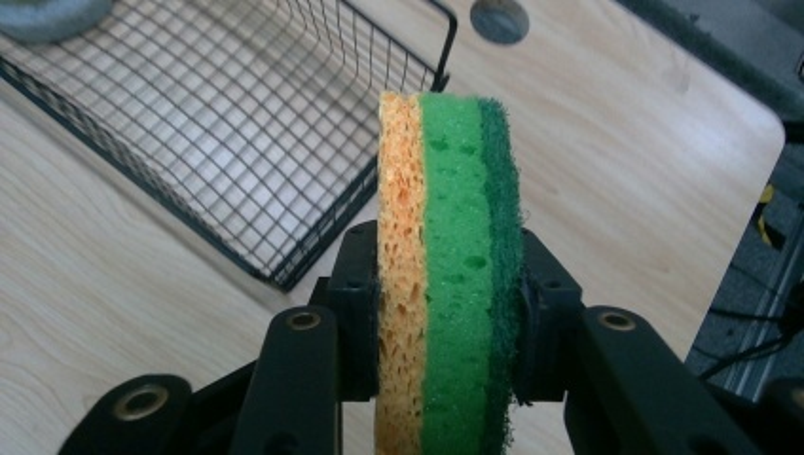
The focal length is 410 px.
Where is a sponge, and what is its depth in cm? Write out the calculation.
Location: (448, 220)
Edges: (379, 273), (518, 274)
Size in the image = √((518 - 379)² + (274 - 273)²) = 139 px
Real size ≈ 2.6 cm
Distance from the camera = focal length × real size / size in the image = 410 × 2.6 / 139 = 7.7 cm
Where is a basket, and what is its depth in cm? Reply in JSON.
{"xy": [213, 91], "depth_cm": 28.1}
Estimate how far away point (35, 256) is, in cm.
24.4
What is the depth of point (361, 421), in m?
0.245
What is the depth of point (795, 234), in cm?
100.6
